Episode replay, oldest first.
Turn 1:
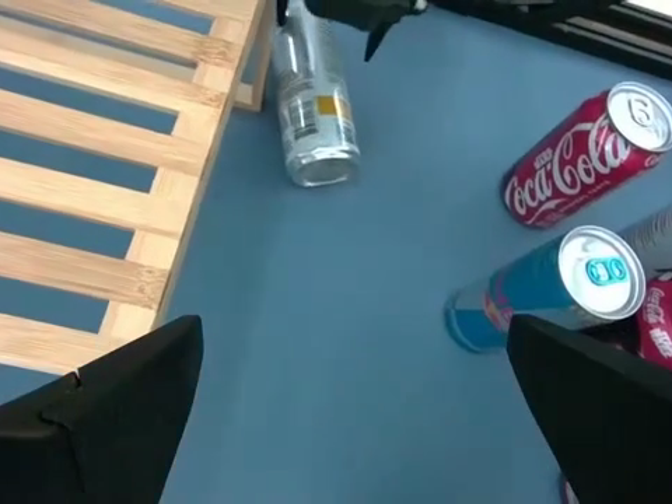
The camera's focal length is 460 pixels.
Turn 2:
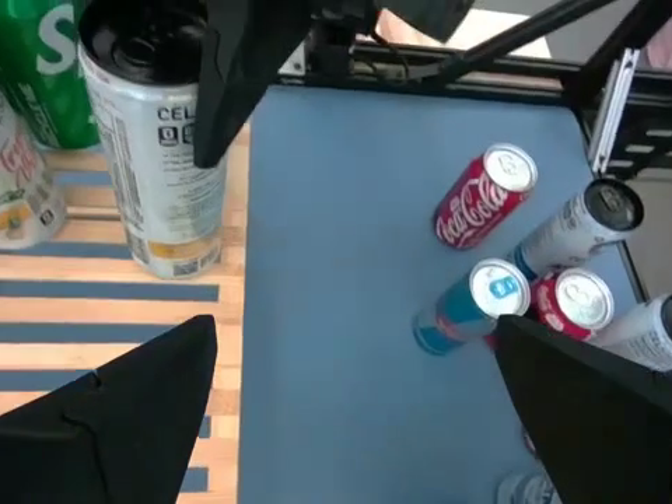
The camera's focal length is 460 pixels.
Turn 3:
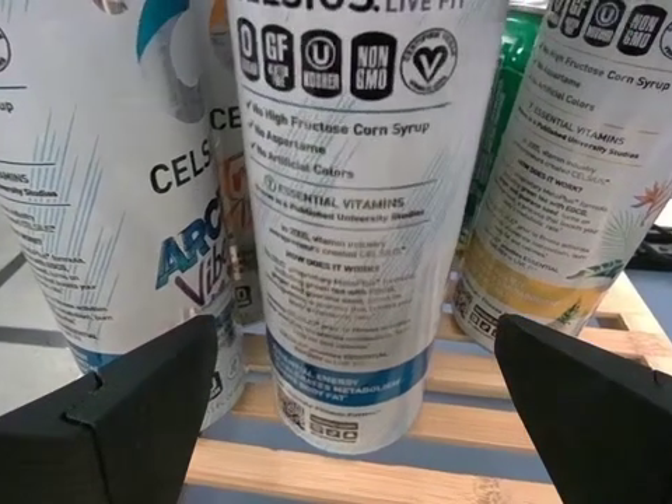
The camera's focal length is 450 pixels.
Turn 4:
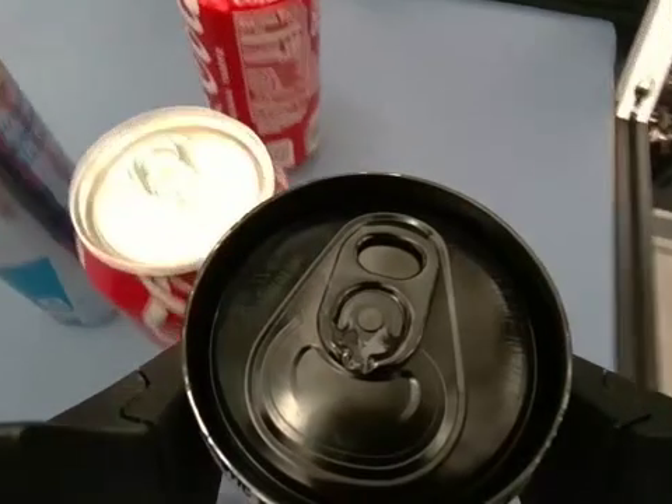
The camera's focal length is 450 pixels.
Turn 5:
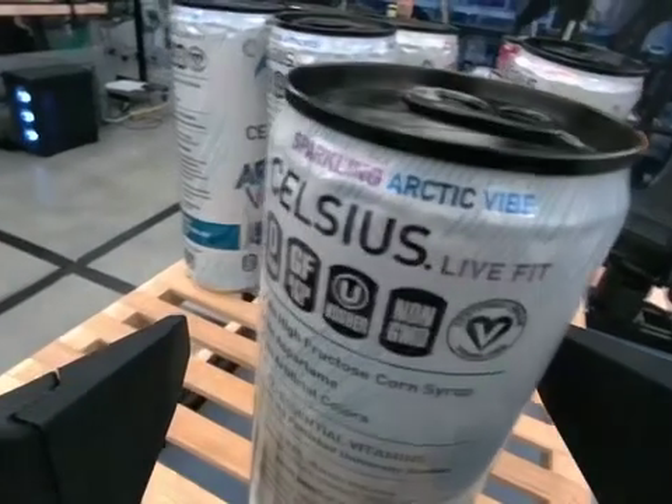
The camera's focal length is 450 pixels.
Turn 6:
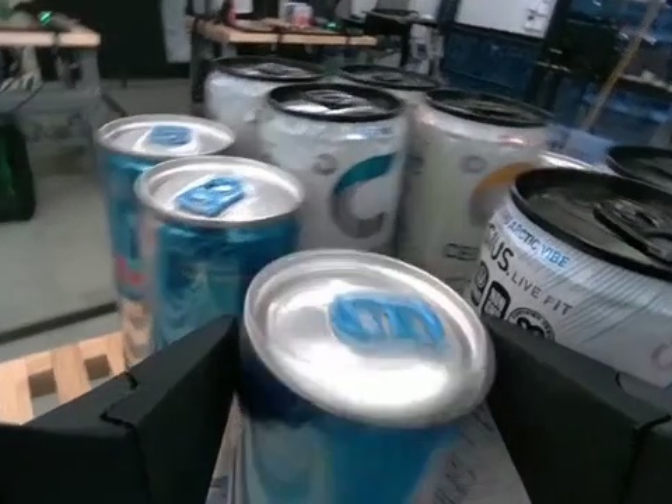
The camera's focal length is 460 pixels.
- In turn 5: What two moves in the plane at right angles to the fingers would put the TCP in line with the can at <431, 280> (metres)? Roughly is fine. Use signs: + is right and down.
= [+0.00, -0.03]
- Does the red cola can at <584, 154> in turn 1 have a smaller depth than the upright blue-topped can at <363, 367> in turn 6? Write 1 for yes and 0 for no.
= 0
